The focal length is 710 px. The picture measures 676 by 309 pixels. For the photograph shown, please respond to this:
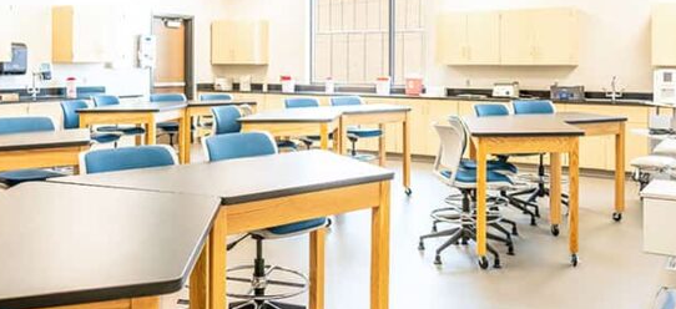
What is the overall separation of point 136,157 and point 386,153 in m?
6.85

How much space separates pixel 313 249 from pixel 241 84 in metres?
8.29

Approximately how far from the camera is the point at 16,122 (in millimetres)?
4718

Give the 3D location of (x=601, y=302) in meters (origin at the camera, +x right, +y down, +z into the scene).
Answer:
(1.44, 0.80, 4.19)

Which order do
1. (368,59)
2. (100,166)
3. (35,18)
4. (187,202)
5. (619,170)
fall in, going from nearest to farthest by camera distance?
1. (187,202)
2. (100,166)
3. (619,170)
4. (35,18)
5. (368,59)

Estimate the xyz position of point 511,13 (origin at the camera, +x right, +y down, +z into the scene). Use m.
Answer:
(2.22, -1.85, 9.26)

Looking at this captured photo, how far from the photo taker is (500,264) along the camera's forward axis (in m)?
4.86

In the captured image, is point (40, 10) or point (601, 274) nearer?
point (601, 274)

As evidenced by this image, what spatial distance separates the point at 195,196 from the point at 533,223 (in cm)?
418

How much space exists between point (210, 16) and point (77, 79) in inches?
113

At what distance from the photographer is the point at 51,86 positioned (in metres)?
8.93

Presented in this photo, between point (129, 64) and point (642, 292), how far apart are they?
7554 millimetres

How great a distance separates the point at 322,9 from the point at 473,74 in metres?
2.68

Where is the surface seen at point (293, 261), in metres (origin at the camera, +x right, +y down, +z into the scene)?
(-0.31, 0.69, 4.80)

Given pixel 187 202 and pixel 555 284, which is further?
pixel 555 284

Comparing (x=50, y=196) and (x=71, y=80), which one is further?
(x=71, y=80)

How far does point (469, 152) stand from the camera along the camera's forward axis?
16.7 feet

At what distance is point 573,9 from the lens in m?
8.96

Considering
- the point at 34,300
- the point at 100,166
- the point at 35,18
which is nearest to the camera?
the point at 34,300

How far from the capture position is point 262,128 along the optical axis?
6143 millimetres

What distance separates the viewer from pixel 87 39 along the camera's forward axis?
8789 millimetres

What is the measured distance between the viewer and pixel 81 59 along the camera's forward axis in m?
8.80

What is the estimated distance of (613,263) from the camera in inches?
196
